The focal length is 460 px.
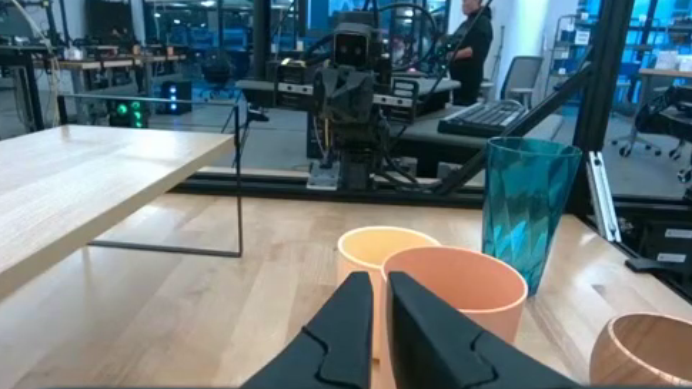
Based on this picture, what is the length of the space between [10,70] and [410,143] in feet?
14.497

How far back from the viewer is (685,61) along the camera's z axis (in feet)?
14.829

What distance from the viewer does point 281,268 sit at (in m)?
0.521

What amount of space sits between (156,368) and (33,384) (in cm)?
8.4

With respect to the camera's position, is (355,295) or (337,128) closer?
(355,295)

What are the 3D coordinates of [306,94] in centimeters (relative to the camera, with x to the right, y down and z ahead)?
(-5.2, -12.9, 60.5)

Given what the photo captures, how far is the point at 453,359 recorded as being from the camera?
0.065 metres

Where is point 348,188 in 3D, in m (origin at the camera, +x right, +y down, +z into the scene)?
(0.004, -0.009, 0.776)

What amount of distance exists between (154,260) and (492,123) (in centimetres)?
76.8

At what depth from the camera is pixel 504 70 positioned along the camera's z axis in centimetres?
470.8

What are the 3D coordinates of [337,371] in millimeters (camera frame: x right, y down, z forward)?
(-1, 24, 61)

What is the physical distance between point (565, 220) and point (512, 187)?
1.126ft

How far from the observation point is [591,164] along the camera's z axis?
0.720 meters

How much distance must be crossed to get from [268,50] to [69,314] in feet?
3.139

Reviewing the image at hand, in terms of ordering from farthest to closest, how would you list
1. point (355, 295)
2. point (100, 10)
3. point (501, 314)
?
point (100, 10)
point (501, 314)
point (355, 295)

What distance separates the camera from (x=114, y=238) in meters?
0.575

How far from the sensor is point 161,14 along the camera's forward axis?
5007 mm

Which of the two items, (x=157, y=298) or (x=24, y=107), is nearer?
(x=157, y=298)

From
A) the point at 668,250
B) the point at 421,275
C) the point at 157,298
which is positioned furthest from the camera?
the point at 668,250

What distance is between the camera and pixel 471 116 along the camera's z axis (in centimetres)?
113.1

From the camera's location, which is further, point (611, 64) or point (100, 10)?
point (100, 10)

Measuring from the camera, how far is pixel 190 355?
14.40 inches

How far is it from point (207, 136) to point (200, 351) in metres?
0.224
